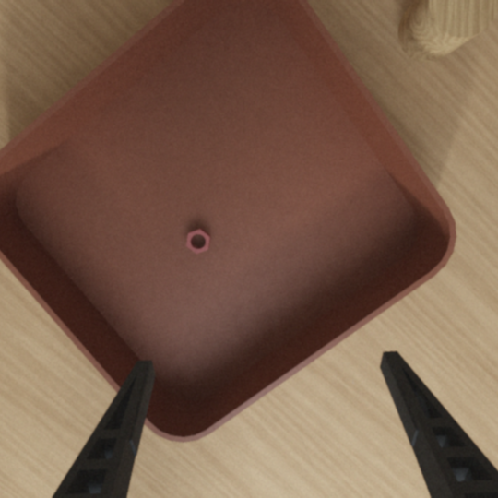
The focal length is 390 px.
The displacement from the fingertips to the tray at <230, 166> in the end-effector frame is 1.3 cm left, 1.0 cm up and 13.9 cm forward.
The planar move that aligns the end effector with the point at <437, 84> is 10.5 cm right and 5.2 cm up.
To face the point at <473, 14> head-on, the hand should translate 10.1 cm right and 8.6 cm up.
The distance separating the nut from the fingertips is 12.7 cm.
